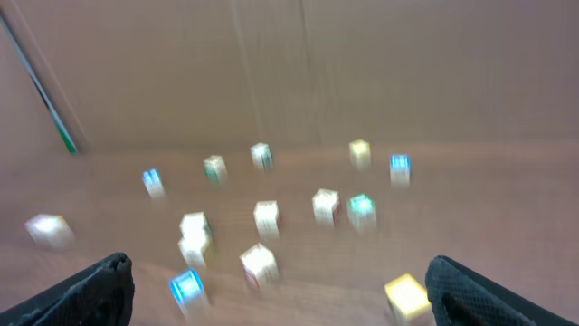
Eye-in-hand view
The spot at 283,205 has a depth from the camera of 48.1 cm.
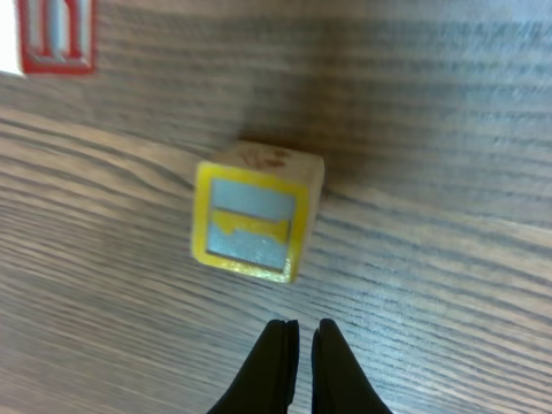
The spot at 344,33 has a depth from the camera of 10.5 cm.
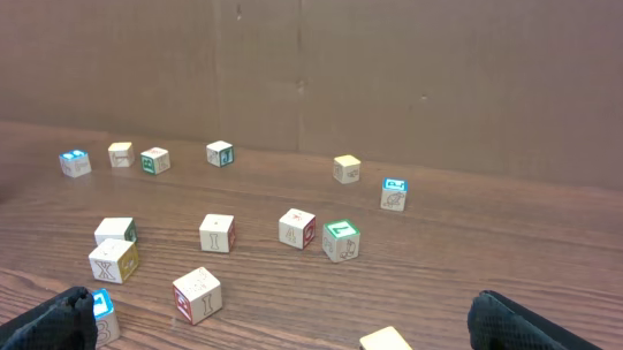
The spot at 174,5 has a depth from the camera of 58.8 cm.
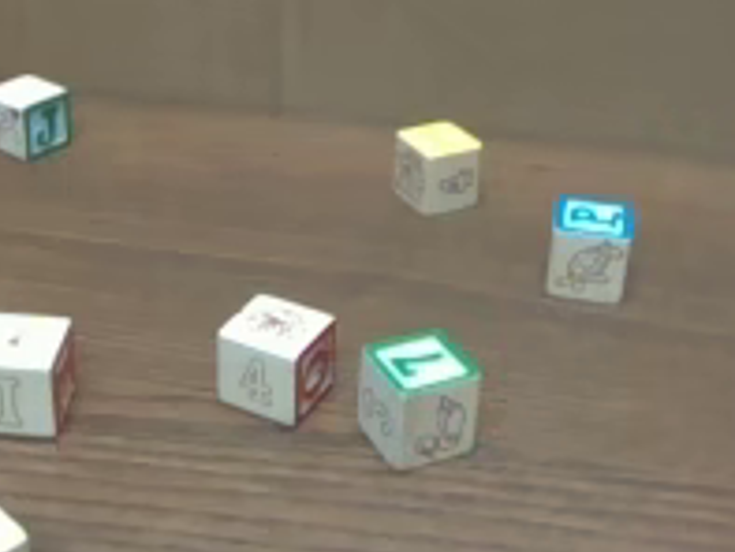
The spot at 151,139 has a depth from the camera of 60.3 cm.
